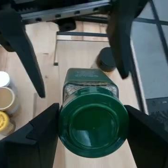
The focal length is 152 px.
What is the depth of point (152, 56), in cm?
166.3
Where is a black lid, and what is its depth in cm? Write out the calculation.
Position in the image: (108, 58)
Endpoints: (101, 49), (108, 71)
Span in the image = sqrt((108 - 101)^2 + (71 - 49)^2) = 23 px
True span ≈ 4.5 cm
Depth = focal length * true span / span in the image = 152 * 4.5 / 23 = 29.7 cm
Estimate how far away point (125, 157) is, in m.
0.33
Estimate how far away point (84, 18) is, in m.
0.66
